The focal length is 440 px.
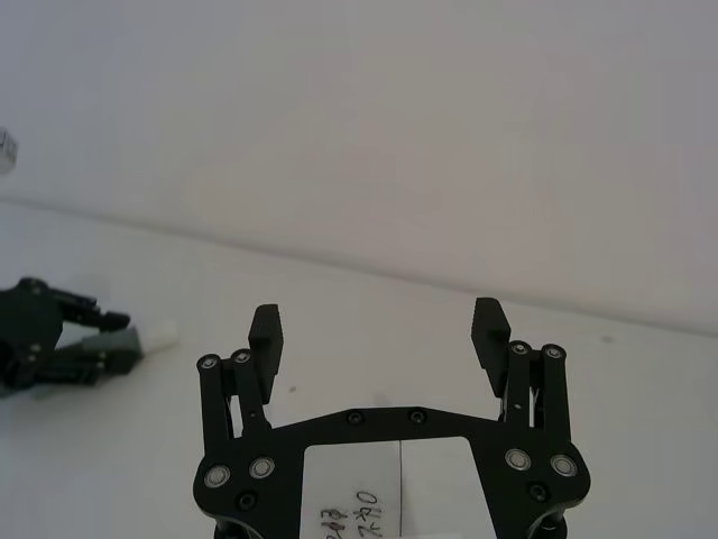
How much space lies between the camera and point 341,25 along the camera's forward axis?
0.39 m

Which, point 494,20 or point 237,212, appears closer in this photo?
point 494,20

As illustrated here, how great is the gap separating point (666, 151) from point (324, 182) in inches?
12.77

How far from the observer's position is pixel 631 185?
41.0 centimetres

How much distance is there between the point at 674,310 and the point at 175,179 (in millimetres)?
573

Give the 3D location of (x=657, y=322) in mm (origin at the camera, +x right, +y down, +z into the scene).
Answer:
(316, 57, 464)

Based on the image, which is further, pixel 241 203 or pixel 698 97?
pixel 241 203

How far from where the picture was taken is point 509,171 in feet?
1.40

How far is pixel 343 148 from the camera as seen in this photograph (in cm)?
45.2

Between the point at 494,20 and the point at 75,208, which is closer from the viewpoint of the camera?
the point at 494,20

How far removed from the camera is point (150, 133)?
0.49m

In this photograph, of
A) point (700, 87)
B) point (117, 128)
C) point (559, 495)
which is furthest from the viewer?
point (117, 128)

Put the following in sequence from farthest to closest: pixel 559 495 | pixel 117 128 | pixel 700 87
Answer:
pixel 117 128, pixel 700 87, pixel 559 495

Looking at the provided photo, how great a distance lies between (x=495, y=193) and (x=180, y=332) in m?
0.34

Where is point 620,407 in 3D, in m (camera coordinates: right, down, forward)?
(0.218, 0.116, 0.367)

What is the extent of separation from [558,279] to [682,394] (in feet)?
0.50

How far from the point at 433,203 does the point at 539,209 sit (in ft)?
0.34

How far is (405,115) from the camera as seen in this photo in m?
0.42

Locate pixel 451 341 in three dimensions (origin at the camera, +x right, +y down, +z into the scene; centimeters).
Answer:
(9.0, 7.2, 43.7)

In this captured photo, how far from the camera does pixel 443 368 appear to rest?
0.41 m

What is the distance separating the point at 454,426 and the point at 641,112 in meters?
0.39

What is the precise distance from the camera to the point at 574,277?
468 mm

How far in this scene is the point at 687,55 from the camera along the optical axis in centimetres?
35.2
